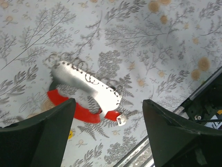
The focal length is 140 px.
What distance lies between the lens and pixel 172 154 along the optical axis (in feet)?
0.265

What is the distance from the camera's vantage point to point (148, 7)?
0.318 metres

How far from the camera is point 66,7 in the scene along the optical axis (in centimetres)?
26.7

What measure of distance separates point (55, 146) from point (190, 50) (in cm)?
37.8

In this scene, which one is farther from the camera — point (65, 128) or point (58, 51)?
point (58, 51)

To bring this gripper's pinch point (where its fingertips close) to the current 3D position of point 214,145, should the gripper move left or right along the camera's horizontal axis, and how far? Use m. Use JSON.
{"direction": "right", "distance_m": 0.042}

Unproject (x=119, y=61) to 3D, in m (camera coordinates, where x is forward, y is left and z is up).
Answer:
(0.297, -0.017, 0.052)

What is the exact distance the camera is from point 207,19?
0.366m

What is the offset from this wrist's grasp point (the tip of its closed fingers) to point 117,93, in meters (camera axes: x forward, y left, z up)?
(0.144, -0.016, 0.000)

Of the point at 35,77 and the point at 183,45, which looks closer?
the point at 35,77

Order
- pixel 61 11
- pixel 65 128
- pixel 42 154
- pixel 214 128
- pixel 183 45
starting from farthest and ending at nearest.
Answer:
1. pixel 214 128
2. pixel 183 45
3. pixel 61 11
4. pixel 65 128
5. pixel 42 154

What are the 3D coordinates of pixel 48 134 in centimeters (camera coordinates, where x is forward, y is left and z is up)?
(8.6, 4.1, -3.2)

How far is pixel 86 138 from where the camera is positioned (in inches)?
10.92

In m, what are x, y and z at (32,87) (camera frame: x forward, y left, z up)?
(0.251, 0.148, -0.005)

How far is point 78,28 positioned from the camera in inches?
10.78

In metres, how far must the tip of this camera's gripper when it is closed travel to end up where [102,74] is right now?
0.144

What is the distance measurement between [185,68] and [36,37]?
0.348 m

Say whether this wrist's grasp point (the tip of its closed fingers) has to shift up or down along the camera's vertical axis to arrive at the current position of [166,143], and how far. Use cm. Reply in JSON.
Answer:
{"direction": "down", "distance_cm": 2.0}

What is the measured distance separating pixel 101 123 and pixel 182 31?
11.93 inches

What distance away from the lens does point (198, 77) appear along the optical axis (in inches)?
14.07

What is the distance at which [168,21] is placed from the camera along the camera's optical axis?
332 millimetres

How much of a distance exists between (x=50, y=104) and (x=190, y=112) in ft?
1.079

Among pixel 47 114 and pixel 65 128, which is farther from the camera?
pixel 65 128

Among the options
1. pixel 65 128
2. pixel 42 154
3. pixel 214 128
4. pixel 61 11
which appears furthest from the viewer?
pixel 214 128

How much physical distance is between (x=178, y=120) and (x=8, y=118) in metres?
0.279

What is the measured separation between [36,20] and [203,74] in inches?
16.38

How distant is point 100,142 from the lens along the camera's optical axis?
28.6 cm
